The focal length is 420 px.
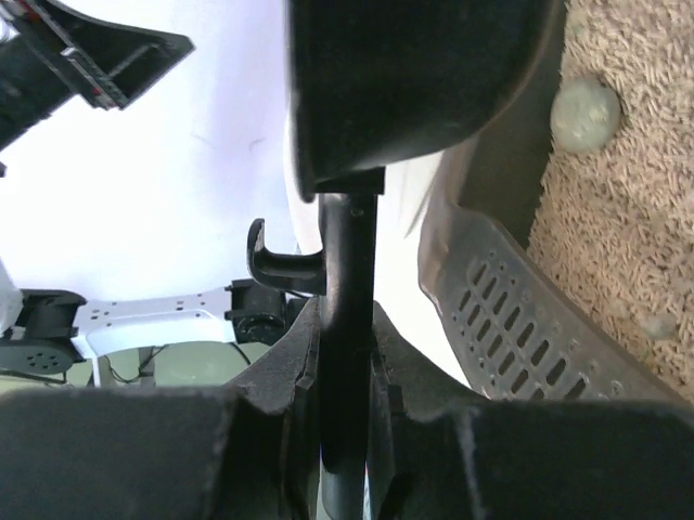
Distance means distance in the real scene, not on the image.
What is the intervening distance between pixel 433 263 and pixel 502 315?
0.050 meters

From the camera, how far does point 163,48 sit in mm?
354

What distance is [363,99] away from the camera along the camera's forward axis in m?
0.066

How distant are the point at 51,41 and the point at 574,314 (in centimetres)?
39.5

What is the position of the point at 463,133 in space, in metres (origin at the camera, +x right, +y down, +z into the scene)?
(0.020, -0.022, 0.074)

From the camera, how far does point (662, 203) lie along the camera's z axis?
0.175 meters

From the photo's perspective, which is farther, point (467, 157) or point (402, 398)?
point (467, 157)

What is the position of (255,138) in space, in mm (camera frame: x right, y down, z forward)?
(-176, -225, 780)

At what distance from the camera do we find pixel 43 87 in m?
0.346

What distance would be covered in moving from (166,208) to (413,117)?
0.826 meters

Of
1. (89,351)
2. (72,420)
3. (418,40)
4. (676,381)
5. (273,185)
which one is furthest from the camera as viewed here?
(273,185)

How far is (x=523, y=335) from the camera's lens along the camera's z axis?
17.5 centimetres

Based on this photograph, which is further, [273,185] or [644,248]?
[273,185]

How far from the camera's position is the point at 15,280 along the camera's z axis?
2.651ft

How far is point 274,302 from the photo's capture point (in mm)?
572

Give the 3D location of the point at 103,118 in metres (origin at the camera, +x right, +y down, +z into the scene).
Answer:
(-0.413, -0.236, 0.701)

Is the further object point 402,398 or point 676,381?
point 676,381

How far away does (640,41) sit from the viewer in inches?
6.92

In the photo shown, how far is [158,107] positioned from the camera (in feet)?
2.344

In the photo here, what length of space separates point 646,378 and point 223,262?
0.847 metres

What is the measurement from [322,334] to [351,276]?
0.017 meters

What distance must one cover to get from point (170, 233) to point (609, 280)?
2.624ft

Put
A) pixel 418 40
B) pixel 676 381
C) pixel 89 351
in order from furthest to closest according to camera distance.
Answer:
pixel 89 351 → pixel 676 381 → pixel 418 40
